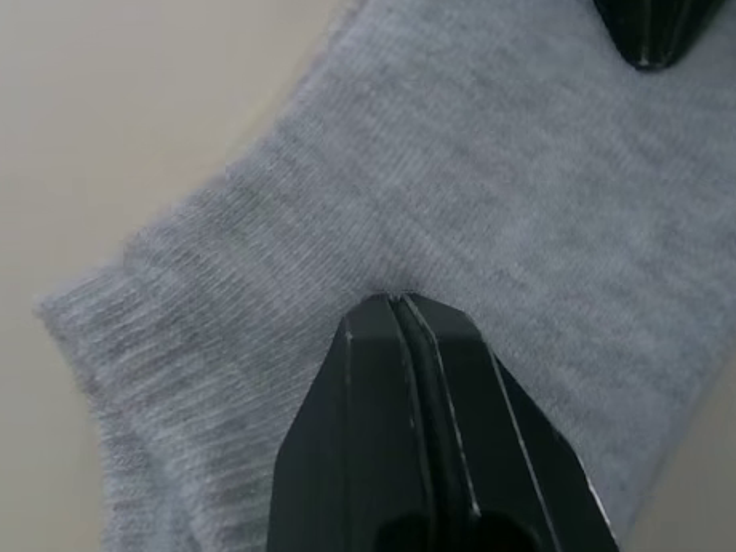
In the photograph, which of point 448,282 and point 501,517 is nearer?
point 501,517

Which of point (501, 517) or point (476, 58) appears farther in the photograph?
point (476, 58)

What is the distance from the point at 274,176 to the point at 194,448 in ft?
0.131

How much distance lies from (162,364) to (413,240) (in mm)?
41

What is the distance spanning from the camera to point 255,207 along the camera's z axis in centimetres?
9.2

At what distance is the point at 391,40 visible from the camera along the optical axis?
9.7 cm

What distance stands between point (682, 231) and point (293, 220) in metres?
0.060

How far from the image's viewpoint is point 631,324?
0.315ft

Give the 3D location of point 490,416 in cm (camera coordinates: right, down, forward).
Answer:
(1.3, 1.4, 6.6)

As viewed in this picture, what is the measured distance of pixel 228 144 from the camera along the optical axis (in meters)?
0.093

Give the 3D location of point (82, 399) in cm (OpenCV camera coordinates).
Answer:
(-3.9, 1.7, 8.5)

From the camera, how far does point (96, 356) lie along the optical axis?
0.272 feet

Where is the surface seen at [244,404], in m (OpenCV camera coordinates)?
(-0.017, 0.018, 0.088)

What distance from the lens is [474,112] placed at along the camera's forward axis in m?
0.096

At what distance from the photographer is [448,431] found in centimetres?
6.4

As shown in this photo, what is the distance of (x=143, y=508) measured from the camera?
0.082 m

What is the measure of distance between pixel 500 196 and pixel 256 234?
0.125 feet

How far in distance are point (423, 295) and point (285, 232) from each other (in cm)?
2.2

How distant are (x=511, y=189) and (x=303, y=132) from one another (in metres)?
0.034

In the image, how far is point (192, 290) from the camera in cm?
8.8

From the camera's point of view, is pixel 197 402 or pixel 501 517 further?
pixel 197 402
